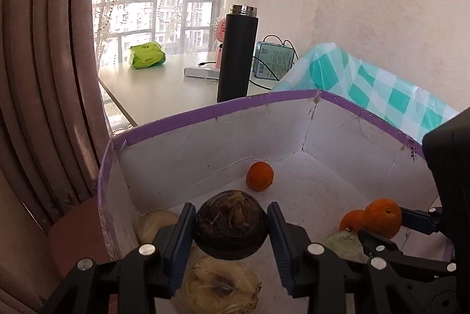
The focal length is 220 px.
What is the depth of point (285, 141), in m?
0.334
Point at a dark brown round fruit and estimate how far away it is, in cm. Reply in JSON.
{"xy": [231, 228], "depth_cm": 10.2}
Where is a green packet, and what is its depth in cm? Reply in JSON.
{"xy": [147, 55], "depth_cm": 68.5}
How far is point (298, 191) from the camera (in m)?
0.298
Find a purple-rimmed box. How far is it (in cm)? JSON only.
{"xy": [216, 114], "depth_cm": 23.1}
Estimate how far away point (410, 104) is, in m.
0.421
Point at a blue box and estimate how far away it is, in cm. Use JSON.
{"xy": [272, 60], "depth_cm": 66.4}
